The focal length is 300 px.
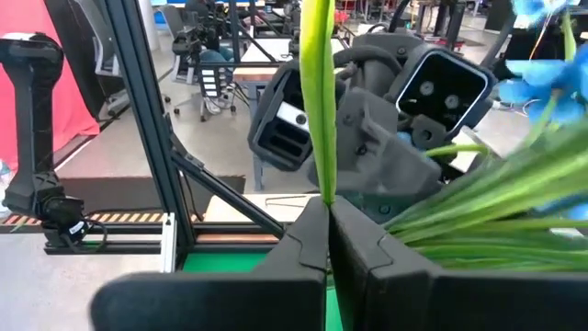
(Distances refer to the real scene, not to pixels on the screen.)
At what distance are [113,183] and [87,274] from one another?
2.964ft

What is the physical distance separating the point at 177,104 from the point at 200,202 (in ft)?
9.780

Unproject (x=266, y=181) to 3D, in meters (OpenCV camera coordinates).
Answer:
(-0.178, 0.129, 2.132)

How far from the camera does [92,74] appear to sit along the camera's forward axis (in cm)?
292.0

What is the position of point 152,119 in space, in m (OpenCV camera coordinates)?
(-0.206, -0.066, 0.439)

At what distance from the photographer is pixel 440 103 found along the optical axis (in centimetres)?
19.4

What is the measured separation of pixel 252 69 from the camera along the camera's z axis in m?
1.730

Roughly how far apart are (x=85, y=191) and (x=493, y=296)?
2570 millimetres

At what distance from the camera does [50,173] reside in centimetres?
53.5

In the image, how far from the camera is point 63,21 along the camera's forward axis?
8.423 ft

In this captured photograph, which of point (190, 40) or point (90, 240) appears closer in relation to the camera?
point (90, 240)

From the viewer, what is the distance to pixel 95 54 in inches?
114.18

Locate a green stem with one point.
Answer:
(316, 101)

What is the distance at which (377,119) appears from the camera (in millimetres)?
157

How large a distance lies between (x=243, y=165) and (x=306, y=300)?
7.712 feet

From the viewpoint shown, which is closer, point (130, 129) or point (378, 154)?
point (378, 154)

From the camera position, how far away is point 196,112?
3261mm

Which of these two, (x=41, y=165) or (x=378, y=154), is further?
(x=41, y=165)
